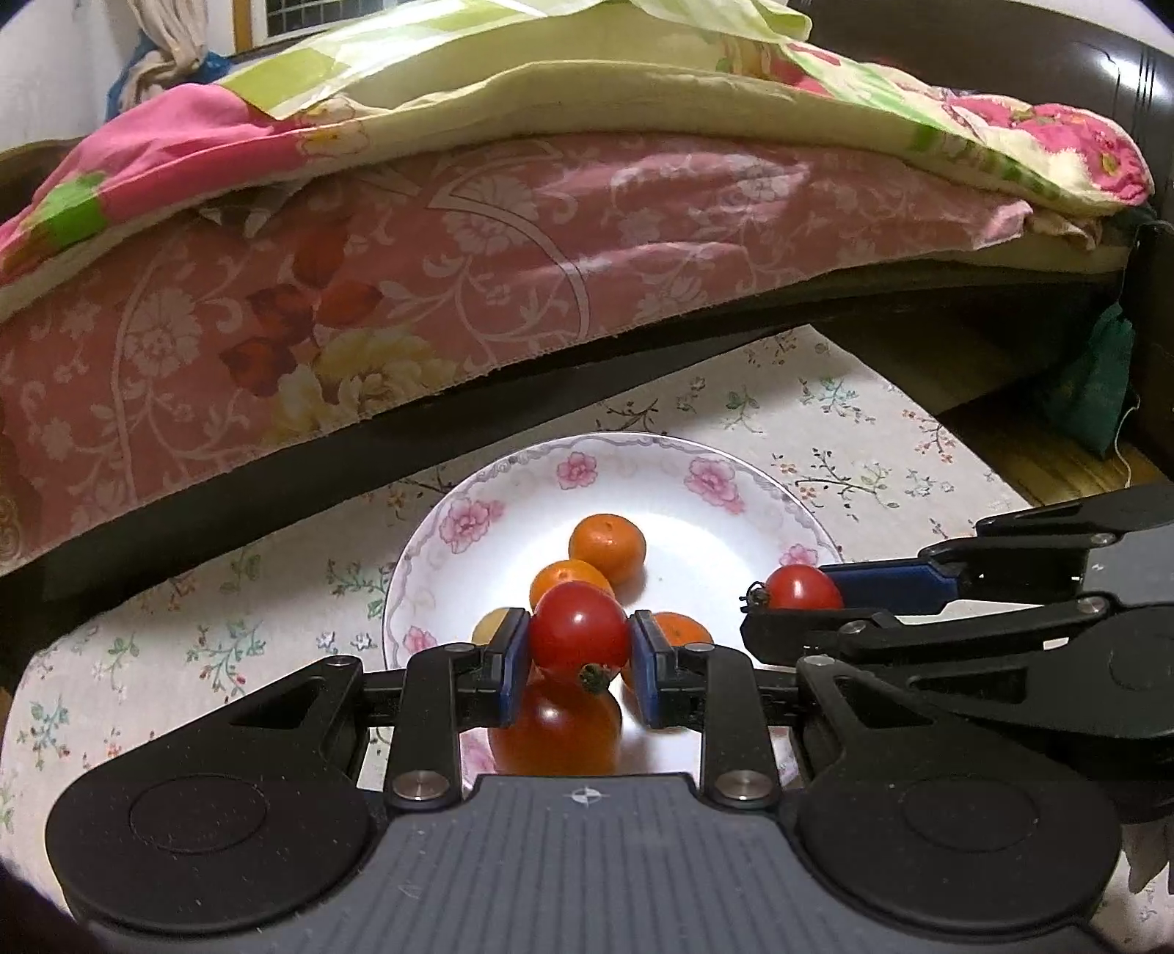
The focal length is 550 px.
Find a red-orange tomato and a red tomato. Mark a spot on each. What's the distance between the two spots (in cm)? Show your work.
Red-orange tomato: at (564, 730), depth ≈ 14.9 cm
Red tomato: at (580, 643), depth ≈ 14.1 cm
Difference in the image plane ≈ 2.9 cm
Depth difference = 14.9 - 14.1 = 0.8 cm
Total distance = sqrt(difference in the image plane^2 + depth difference^2) = sqrt(2.9^2 + 0.8^2) = 3.0 cm
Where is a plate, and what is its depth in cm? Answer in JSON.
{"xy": [719, 525], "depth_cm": 25.0}
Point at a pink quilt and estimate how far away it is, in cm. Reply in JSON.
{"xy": [205, 349], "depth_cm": 19.8}
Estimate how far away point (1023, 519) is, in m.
0.136
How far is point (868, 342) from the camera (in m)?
0.393
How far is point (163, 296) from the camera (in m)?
0.180
